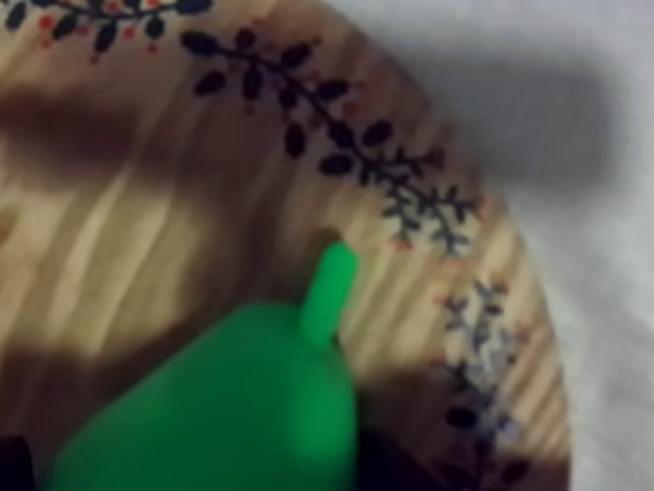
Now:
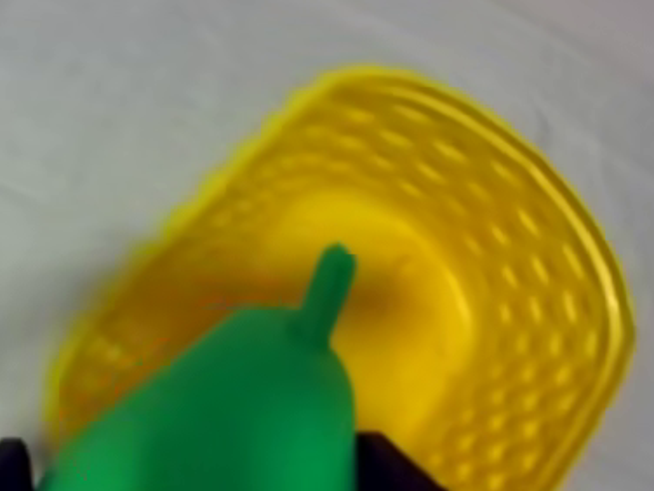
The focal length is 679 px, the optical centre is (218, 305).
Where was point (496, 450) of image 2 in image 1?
out of view
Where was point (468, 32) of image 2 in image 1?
out of view
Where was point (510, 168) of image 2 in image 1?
out of view
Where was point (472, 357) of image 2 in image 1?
out of view
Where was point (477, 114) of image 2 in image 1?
out of view
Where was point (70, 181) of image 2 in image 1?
out of view
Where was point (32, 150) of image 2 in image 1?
out of view
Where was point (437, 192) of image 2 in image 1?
out of view
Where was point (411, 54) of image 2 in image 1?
out of view
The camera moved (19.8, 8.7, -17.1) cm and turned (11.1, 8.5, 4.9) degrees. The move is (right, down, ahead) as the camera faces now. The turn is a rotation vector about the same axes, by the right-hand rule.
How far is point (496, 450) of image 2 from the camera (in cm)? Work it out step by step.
In image 1: out of view, so can't triangulate
Estimated depth ~ 27.9 cm
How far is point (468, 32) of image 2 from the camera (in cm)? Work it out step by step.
In image 1: out of view, so can't triangulate
Estimated depth ~ 37.3 cm
